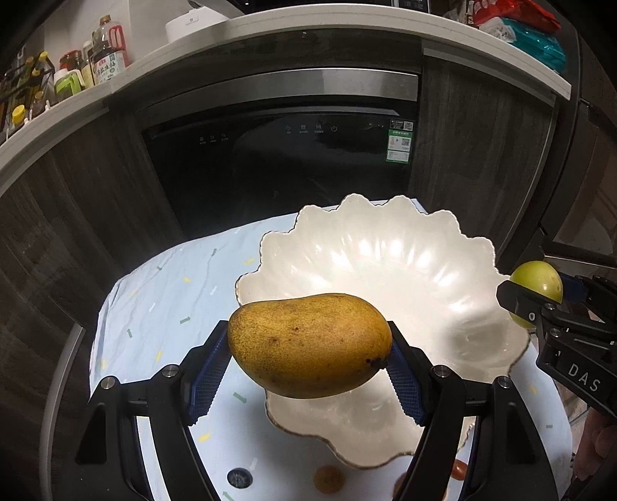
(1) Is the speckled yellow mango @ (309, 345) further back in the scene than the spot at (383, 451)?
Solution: no
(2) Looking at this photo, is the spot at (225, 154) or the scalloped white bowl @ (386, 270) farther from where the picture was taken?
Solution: the spot at (225, 154)
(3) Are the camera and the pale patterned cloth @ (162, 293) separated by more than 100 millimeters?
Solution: yes
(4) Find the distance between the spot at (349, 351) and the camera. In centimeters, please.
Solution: approximately 8.6 centimeters
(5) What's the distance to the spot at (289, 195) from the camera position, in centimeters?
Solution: approximately 49.6 centimeters
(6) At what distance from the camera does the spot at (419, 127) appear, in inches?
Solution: approximately 13.0 inches
